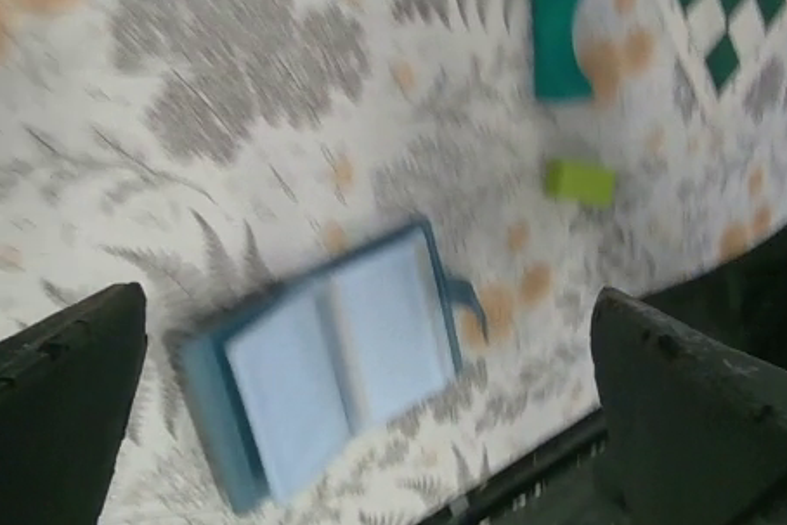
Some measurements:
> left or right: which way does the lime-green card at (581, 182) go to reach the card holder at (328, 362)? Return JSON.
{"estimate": "left"}
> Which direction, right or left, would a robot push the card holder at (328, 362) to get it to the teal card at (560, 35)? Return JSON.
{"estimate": "right"}
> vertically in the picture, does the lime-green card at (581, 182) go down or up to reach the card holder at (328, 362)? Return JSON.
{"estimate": "down"}
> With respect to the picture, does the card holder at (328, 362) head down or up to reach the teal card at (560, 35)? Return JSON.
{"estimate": "up"}
